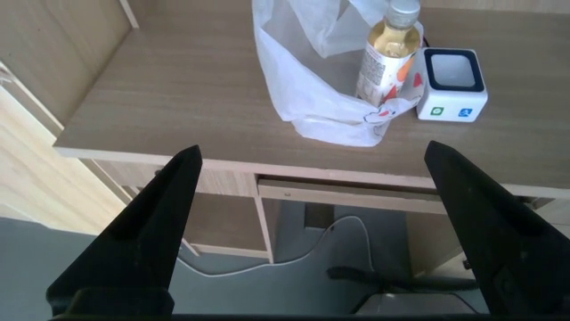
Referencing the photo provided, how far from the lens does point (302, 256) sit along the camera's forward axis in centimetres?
106.0

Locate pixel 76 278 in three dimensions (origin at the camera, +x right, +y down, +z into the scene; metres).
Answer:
(-0.050, 0.027, 0.072)

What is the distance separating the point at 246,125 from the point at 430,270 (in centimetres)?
74.6

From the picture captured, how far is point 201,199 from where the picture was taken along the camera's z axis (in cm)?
105.9

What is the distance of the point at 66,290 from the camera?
7.0cm

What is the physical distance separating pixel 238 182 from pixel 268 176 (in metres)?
0.055

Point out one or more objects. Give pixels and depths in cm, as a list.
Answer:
- bag (307, 80): 37.9 cm

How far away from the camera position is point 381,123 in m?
0.433

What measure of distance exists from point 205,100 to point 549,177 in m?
0.549

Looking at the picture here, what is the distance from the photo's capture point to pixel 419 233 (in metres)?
0.995

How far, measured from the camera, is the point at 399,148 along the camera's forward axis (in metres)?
0.461

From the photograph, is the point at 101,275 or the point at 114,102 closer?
the point at 101,275

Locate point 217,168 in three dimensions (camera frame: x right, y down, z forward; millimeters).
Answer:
(-101, 1, 463)

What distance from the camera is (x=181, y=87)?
536 mm

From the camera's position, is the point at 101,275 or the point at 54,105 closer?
the point at 101,275

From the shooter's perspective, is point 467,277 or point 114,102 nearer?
point 114,102

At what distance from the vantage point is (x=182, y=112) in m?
0.502

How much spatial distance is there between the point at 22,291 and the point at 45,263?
0.318 feet
